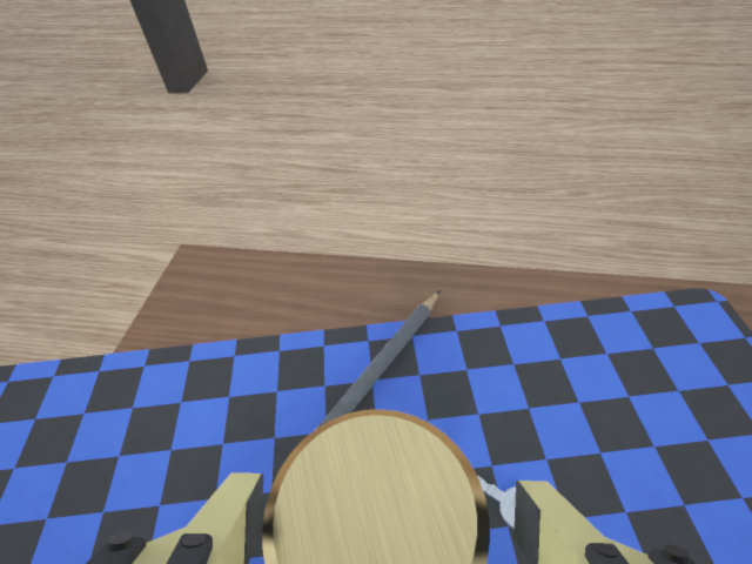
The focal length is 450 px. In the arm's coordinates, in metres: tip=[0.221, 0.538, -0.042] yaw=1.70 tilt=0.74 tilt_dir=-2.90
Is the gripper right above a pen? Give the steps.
Pen: pixel (381, 361)
Where the gripper would land if lowered vertically: (389, 506)
Error right in the image ≈ -0.009 m
Error up in the image ≈ 0.116 m
Image right, in the arm's axes = (cos(yaw), sin(yaw)) = (cos(1.70), sin(1.70)) = (-0.129, 0.992)
Image up, in the arm's axes = (-sin(yaw), cos(yaw)) = (-0.992, -0.129)
Move = error right × image right + error up × image up = -0.009 × (-0.129, 0.992) + 0.116 × (-0.992, -0.129) = (-0.114, -0.024) m
New position = tip + move = (0.221, 0.538) + (-0.114, -0.024) = (0.107, 0.514) m
Length of the move = √((-0.114)² + (-0.024)²) = 0.116 m
Lined up (within 0.02 m)? 0.116 ≥ 0.02, so no
